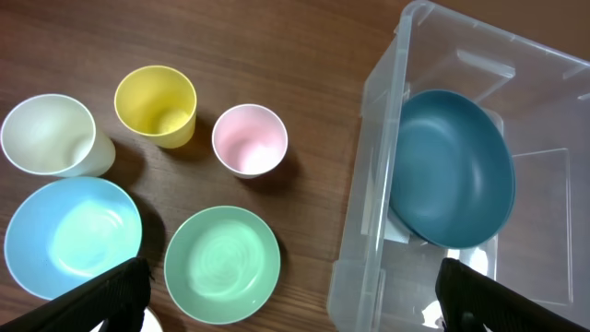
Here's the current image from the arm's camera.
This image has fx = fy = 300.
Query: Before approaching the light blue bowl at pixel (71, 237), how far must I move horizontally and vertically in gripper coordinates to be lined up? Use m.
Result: left: 0.247, then down: 0.141
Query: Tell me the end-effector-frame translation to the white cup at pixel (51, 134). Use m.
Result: left: 0.255, then down: 0.033, then forward: 0.221
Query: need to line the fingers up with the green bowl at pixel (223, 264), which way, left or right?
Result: left
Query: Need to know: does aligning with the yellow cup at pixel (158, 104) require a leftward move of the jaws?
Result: Yes
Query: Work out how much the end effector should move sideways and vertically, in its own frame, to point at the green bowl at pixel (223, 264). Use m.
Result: left: 0.085, then down: 0.186
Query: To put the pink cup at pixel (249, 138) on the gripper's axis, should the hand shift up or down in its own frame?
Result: down
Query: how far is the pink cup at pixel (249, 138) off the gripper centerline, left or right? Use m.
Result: left: 0.059
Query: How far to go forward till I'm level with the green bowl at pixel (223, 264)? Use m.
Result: 0.195
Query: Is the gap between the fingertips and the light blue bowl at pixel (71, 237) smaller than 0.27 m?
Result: No
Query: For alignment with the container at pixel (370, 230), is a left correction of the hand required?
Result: No
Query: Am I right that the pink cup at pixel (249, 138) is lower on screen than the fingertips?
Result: No
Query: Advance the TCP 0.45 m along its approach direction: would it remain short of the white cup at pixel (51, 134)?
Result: No
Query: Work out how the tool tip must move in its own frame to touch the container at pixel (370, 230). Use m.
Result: right: 0.067, then down: 0.097, then forward: 0.146
